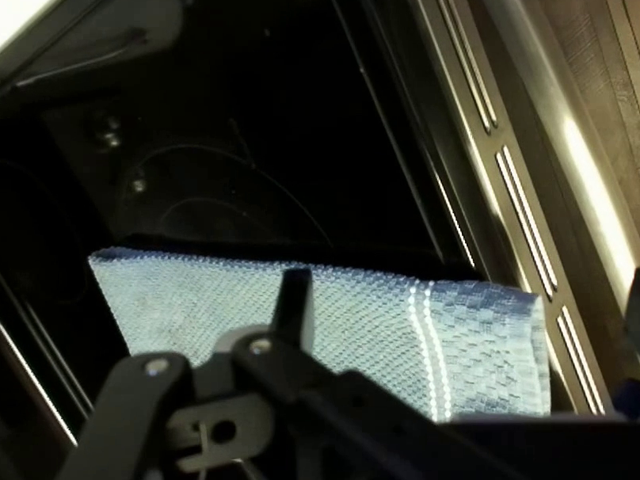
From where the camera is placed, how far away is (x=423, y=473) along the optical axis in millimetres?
74

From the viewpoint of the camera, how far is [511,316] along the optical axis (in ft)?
0.936

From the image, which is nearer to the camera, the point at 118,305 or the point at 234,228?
the point at 234,228

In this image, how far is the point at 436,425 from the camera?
0.280ft

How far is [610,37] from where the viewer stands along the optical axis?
3.497 feet

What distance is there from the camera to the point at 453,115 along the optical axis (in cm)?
31.4

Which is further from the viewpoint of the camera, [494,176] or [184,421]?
[494,176]

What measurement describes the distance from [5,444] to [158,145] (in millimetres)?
412

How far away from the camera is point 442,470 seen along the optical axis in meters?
0.074

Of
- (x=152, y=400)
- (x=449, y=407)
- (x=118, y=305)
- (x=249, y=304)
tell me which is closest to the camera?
(x=152, y=400)

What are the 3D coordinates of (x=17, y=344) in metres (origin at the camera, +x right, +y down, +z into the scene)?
(-0.326, 0.113, 0.659)

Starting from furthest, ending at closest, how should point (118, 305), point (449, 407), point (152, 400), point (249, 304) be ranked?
point (118, 305), point (249, 304), point (449, 407), point (152, 400)

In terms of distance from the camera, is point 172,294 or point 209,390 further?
point 172,294

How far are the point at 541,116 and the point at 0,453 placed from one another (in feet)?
2.016

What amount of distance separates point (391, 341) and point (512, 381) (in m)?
0.074

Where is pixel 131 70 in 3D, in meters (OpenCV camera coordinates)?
(-0.128, -0.116, 0.409)

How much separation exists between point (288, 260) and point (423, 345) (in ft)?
0.364

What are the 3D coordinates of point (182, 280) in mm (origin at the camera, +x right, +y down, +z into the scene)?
(-100, 29, 437)

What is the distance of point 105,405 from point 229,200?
1.009 ft

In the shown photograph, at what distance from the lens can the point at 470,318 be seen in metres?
0.298

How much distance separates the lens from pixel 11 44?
1.557 feet

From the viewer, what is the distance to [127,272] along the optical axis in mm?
464
